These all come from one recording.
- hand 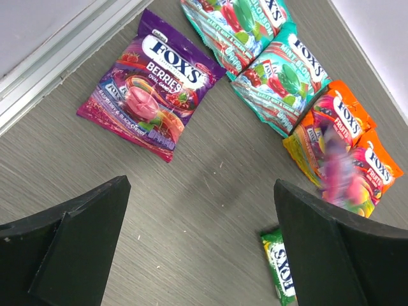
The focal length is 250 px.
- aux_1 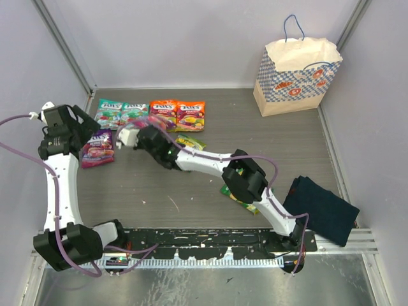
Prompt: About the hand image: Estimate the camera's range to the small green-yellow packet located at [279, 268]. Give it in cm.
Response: 41.9 centimeters

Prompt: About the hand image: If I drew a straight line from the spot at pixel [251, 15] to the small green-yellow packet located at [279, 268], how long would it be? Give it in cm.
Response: 41.2 centimeters

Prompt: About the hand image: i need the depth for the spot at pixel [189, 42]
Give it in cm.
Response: 34.9 centimeters

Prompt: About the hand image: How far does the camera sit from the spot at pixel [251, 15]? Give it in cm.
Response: 38.3 centimeters

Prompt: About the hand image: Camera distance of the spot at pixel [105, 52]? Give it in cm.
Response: 33.9 centimeters

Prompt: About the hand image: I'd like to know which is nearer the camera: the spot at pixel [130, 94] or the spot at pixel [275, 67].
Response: The spot at pixel [130, 94]

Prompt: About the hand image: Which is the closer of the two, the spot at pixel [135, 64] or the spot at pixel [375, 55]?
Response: The spot at pixel [135, 64]

